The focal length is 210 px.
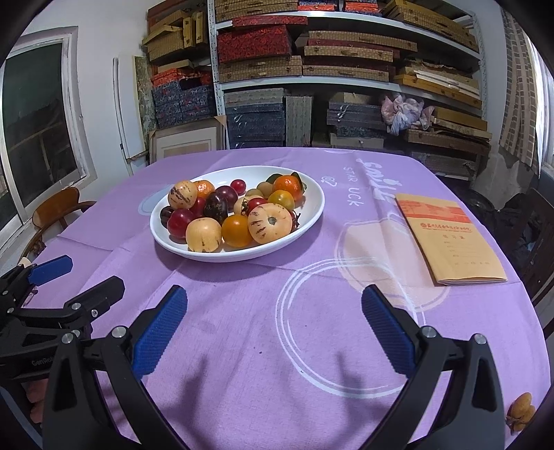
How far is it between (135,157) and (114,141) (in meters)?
0.23

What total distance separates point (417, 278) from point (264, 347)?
17.9cm

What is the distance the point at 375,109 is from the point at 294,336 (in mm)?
1352

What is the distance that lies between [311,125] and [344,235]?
1.20 metres

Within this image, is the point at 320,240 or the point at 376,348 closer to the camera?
the point at 376,348

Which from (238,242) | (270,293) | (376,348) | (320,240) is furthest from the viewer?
(320,240)

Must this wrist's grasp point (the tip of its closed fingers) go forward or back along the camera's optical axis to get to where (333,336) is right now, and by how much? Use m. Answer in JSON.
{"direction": "forward", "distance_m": 0.030}

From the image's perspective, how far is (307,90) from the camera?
3.829 feet

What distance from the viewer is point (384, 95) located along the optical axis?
3.342 ft

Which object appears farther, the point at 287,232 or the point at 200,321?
the point at 287,232

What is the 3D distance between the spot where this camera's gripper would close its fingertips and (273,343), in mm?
66

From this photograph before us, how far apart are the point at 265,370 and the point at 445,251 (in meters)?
0.26

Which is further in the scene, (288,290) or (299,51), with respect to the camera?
(299,51)

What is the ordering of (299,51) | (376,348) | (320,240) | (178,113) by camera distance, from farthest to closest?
(178,113) → (299,51) → (320,240) → (376,348)

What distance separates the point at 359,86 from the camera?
3.394 feet

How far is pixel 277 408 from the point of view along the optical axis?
111 mm

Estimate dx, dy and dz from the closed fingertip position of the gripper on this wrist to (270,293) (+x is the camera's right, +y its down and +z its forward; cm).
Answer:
(-0.4, 2.8, 7.5)

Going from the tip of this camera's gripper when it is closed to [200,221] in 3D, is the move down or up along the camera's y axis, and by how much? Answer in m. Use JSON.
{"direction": "up", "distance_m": 0.044}

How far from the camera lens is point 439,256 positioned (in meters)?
0.21

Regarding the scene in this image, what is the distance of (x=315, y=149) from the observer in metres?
0.62

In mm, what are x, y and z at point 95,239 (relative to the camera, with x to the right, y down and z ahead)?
(-343, 21, 303)

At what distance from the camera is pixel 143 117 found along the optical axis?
125.7cm

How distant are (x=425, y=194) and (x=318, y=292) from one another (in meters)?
0.34

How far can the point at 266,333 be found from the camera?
6.56 inches

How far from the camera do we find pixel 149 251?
267 millimetres

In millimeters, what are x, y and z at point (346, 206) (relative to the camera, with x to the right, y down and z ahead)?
(118, -34, 329)

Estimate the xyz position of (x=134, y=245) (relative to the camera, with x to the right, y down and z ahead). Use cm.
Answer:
(-21.5, 2.8, 27.8)
